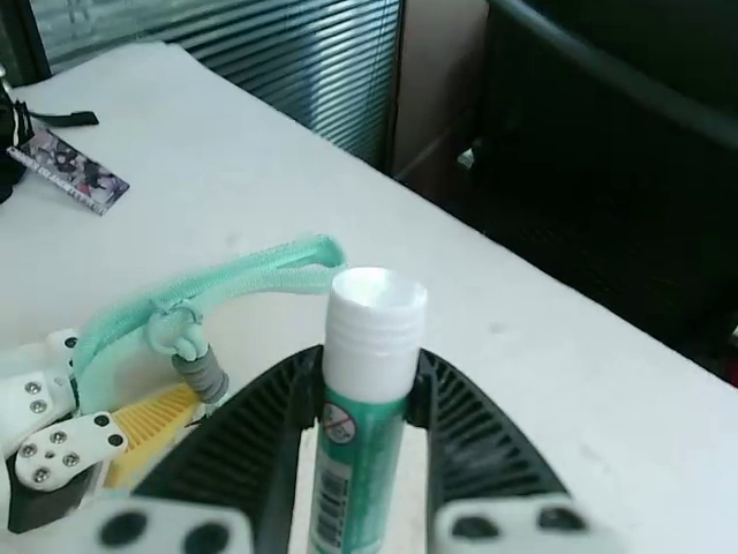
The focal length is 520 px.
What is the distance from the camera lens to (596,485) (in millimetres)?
421

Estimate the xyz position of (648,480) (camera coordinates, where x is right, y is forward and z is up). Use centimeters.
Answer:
(22.1, 43.1, -16.8)

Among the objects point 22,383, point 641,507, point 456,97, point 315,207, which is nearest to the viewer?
point 22,383

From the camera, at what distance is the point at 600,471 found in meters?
0.429

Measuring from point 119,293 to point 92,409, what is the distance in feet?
0.885

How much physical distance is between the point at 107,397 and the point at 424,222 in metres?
0.418

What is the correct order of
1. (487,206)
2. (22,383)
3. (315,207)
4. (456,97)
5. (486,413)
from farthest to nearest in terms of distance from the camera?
1. (456,97)
2. (487,206)
3. (315,207)
4. (22,383)
5. (486,413)

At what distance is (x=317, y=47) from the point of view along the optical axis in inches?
39.56

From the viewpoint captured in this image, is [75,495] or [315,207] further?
[315,207]

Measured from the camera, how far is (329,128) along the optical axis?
1.153m

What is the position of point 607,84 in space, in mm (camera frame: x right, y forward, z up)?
(257, 594, 219)

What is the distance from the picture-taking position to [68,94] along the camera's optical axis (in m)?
0.615

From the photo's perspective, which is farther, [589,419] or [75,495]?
[589,419]

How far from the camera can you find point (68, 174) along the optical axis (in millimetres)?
500

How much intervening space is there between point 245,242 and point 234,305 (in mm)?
77

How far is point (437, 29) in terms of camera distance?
3.750 ft

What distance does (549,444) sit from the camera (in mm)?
437

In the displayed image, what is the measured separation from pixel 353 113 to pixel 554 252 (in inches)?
23.08

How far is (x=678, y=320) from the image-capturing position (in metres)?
0.792

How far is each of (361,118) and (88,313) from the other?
0.908m

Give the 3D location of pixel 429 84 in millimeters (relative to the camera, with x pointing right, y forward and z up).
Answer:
(113, 1230, 454)

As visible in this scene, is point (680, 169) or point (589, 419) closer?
point (589, 419)
